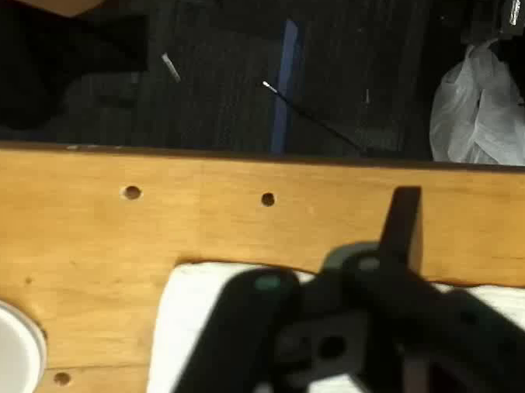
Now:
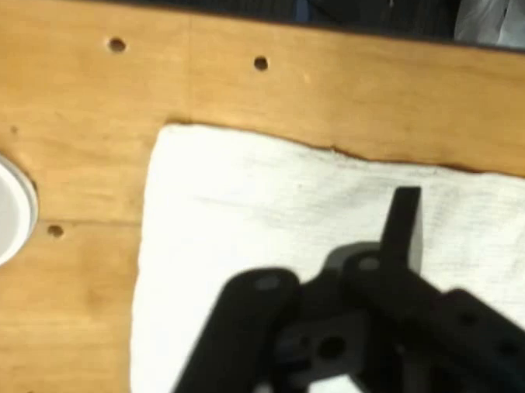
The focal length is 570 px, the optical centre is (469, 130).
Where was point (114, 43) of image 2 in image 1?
[130, 190]
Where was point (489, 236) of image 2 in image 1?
hidden
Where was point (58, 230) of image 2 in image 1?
[65, 378]
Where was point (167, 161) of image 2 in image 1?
[176, 299]
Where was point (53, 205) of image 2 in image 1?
[62, 352]
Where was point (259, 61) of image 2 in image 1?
[266, 197]
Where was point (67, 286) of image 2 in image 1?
out of view
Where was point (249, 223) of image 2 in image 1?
hidden
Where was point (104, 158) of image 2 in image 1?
[115, 301]
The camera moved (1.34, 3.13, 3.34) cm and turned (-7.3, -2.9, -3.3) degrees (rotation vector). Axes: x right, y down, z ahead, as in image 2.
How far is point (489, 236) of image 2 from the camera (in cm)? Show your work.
In image 1: hidden, so can't triangulate
Depth by eye ≈ 41.6 cm
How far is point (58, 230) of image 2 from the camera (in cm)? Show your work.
In image 1: (65, 378)
Lens distortion: small
Without the rotation = (65, 378) rotated by (7.3, 2.9, 3.3) degrees = (112, 269)
Parallax in x = 112 − 58 = 54 px
Pixels from centre = 112 − 469 = -357 px
Depth = (focal length × move right − pixels from centre × move ahead) / parallax = (570 × 1.34 − (-357) × 3.34) / 54 = (763.8 − (-1192.38)) / 54 = 1956.18 / 54 = 36.2 cm
